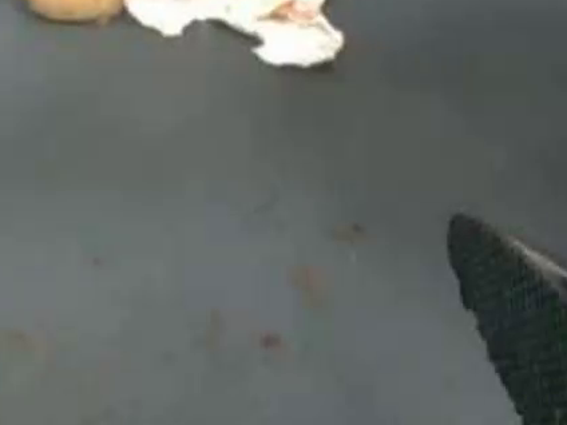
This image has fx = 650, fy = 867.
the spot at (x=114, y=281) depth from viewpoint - 24 cm
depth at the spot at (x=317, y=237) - 27 cm
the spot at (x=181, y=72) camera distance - 34 cm
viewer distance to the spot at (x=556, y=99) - 34 cm
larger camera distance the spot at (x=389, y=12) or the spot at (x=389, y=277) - the spot at (x=389, y=12)
